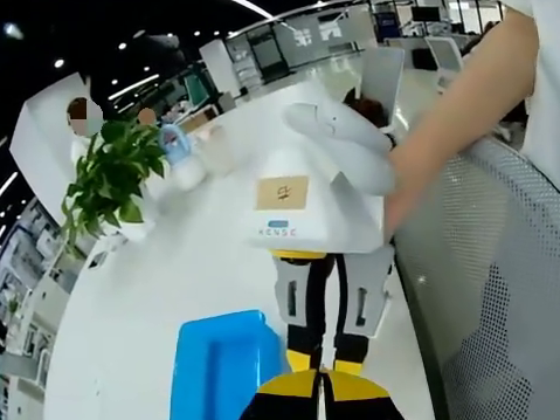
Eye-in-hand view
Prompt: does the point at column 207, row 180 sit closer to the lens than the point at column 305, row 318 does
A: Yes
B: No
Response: B

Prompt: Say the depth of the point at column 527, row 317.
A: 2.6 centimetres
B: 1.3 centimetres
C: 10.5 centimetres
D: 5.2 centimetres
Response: C

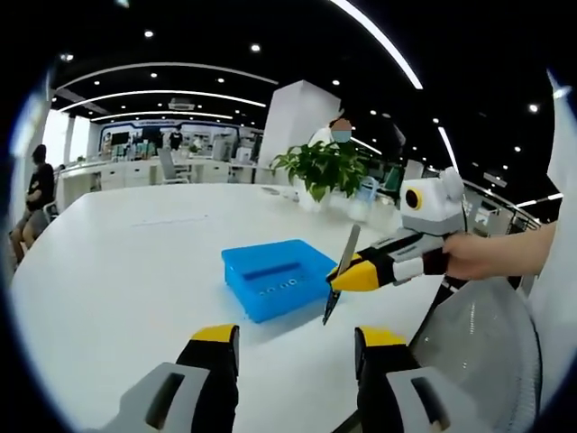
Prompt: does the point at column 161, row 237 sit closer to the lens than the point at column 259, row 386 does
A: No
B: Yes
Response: A

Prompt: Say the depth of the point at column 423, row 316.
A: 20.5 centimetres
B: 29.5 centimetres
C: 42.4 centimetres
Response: B

